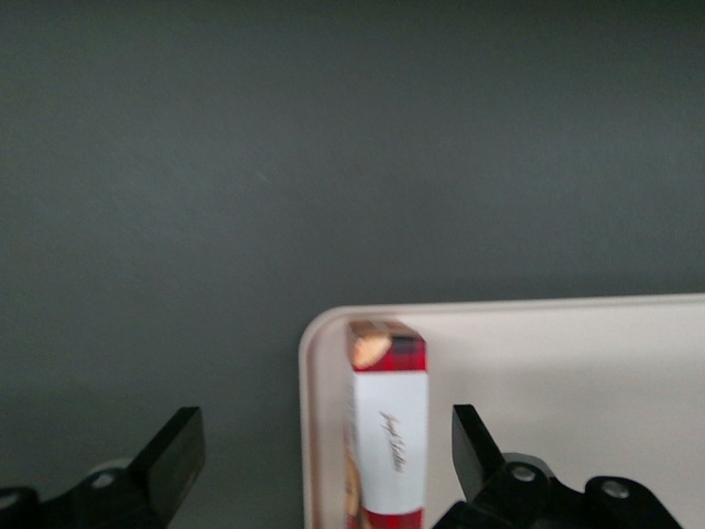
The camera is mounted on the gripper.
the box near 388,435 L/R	right
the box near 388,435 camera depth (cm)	22
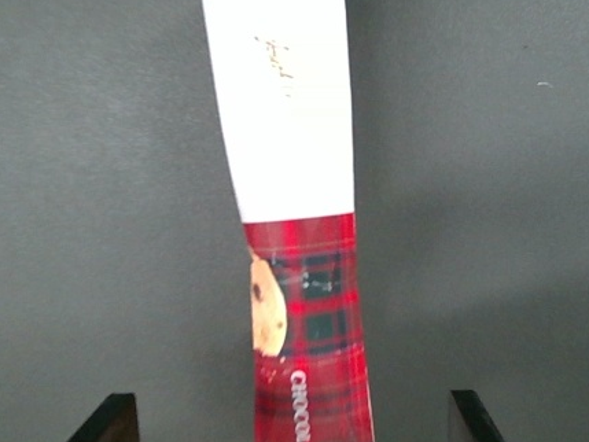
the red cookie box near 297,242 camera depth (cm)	15
